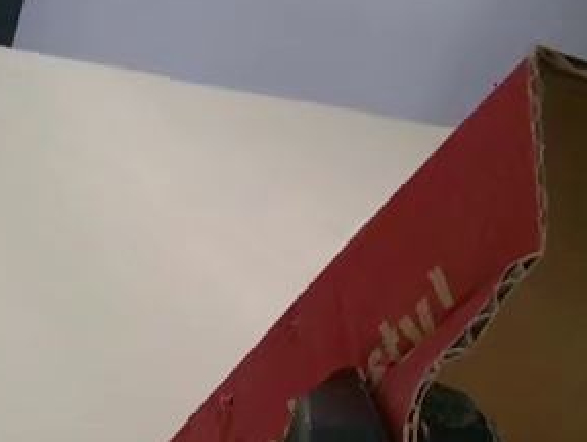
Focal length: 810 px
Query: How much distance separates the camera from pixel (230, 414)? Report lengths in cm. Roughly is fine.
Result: 12
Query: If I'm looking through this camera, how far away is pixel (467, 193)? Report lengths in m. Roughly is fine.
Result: 0.08
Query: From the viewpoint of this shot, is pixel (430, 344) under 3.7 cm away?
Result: no
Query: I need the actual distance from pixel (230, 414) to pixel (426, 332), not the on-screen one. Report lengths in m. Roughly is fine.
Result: 0.04
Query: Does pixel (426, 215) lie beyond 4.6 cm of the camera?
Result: yes
